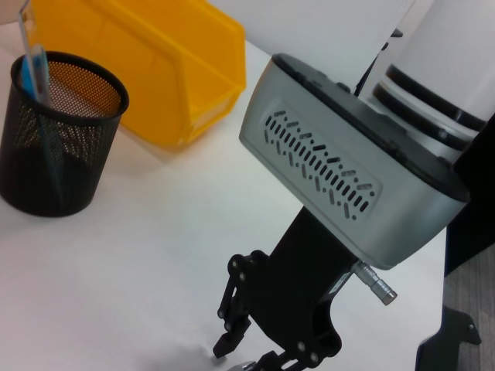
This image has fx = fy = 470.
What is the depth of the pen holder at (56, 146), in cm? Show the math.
Actual span ≈ 12.8 cm
Edges: (51, 215), (74, 55)
Span in the image = √((74 − 51)² + (215 − 55)²) = 162 px
Distance from the camera = focal length × actual span ÷ span in the image = 470 × 12.8 ÷ 162 = 37.1 cm
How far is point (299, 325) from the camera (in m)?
0.25
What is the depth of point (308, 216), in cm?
23.7
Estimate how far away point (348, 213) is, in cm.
14.9
